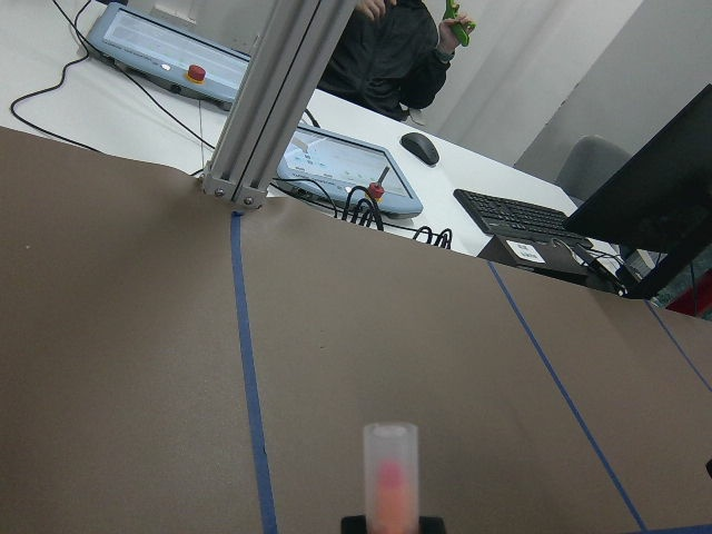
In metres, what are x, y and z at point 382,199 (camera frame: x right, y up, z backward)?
(0.046, 0.123, -0.909)

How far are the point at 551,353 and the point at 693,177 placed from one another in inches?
20.51

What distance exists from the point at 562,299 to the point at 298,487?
0.573 metres

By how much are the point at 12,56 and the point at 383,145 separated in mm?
721

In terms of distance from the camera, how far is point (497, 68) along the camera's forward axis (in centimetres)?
240.3

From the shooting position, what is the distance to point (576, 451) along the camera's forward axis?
0.545 m

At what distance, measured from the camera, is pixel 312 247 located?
1.892 feet

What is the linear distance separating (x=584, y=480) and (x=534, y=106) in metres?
1.987

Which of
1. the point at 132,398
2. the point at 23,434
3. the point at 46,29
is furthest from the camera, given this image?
the point at 46,29

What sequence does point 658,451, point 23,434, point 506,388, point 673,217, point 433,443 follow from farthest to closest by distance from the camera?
point 673,217 → point 658,451 → point 506,388 → point 433,443 → point 23,434

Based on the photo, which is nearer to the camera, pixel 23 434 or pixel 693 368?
pixel 23 434

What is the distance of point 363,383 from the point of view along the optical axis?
46.4 cm

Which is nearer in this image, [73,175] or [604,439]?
[73,175]

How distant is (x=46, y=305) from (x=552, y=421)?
1.627 feet

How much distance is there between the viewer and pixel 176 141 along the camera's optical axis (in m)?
0.799

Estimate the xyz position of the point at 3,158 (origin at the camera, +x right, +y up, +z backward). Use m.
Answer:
(-0.308, 0.097, -0.449)

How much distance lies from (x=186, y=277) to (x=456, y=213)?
0.756 meters

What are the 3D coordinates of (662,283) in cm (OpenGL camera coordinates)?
(62.2, -2.8, -104.6)

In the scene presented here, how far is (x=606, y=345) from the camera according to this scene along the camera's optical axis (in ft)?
2.487

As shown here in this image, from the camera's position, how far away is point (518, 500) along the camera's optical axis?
45.4cm

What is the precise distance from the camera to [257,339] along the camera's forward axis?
1.446 ft

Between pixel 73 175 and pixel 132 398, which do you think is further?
pixel 73 175

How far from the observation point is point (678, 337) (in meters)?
0.920
